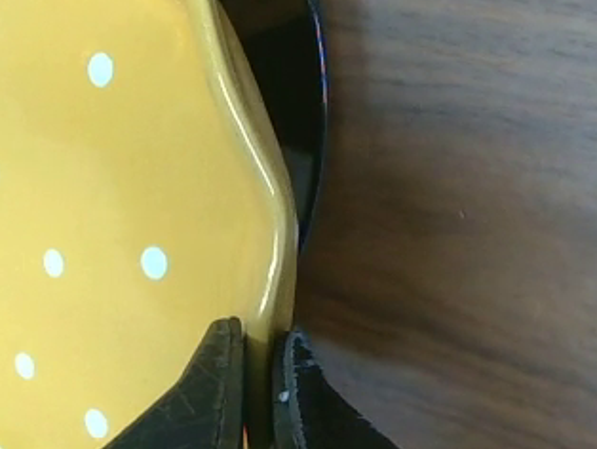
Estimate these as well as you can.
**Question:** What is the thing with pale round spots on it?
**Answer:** It looks like a yellow plate or dish with a raised, glossy rim.

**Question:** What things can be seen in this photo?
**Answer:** There is a yellow dotted plate-like object, a black object with a curved edge partly hidden under it, dark gripper fingers and a brown wood-grain surface.

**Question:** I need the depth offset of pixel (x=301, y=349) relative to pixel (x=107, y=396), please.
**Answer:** -0.052 m

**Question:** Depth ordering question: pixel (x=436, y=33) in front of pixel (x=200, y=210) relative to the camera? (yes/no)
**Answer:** No

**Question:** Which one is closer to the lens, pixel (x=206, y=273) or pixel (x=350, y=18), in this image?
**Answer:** Pixel (x=206, y=273)

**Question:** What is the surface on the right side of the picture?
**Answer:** It is a brown surface with a wood grain, like a tabletop.

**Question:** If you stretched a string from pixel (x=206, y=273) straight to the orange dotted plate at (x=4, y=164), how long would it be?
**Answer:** 0.069 m

